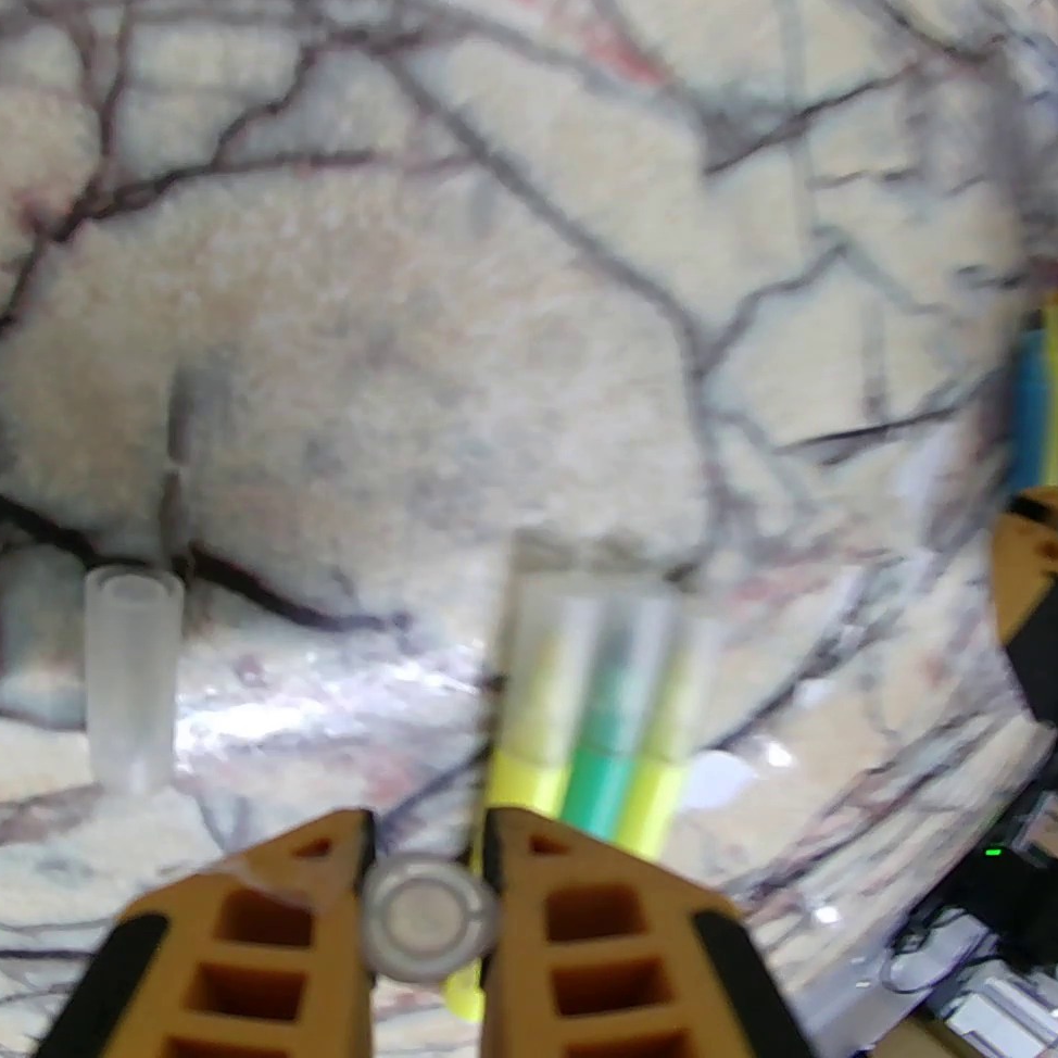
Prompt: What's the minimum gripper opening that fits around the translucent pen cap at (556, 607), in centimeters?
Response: 1.5 cm

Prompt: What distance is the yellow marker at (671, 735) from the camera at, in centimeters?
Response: 14.1 cm

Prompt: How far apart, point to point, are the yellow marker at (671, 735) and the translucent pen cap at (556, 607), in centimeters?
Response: 4.6 cm

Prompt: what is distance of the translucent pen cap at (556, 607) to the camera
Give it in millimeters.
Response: 127 mm

